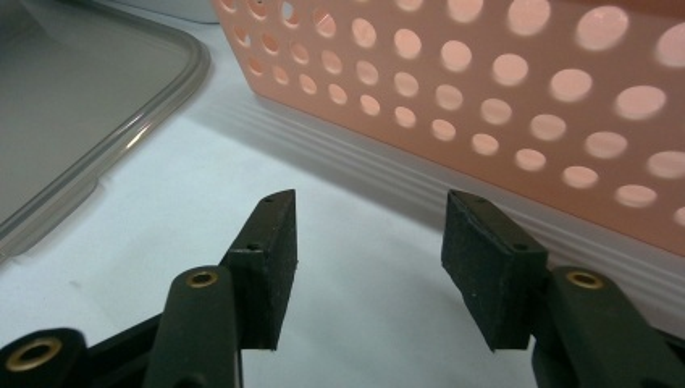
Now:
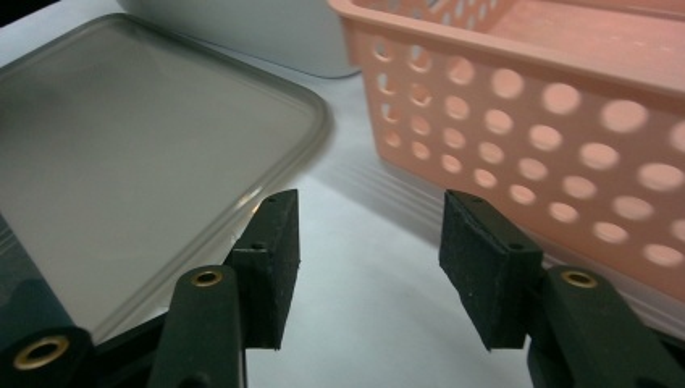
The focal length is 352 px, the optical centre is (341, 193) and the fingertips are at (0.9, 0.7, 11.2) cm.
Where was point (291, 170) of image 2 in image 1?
[164, 112]
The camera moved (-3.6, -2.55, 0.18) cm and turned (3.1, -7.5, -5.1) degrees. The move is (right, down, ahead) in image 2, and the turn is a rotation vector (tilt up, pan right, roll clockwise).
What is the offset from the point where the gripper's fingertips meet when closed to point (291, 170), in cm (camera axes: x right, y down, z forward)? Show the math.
Match in image 1: (164, 112)
Lens distortion: small
Corrected for the turn = (164, 112) rotated by (-3.1, 7.5, 5.1) degrees = (226, 123)
Shift in x = 226 - 291 = -65 px
Pixels from centre = 226 - 341 = -115 px
Depth = (focal length * move right - pixels from centre * move ahead) / shift = (352 * (-3.6) - (-115) * 0.18) / (-65) = (-1267.2 - (-20.7)) / (-65) = -1246.5 / (-65) = 19.2 cm
Right of the camera = (x - centre x) * depth / focal length = (291 - 341) * 19.2 / 352 = -2.7 cm
Down from the camera = (y - centre y) * depth / focal length = (170 - 193) * 19.2 / 352 = -1.3 cm
Offset = (right, down, depth) - fingertips = (-2.7, -1.3, 19.2) - (0.9, 0.7, 11.2) = (-3.6, -2.0, 8.0) cm
Between the fingers? no
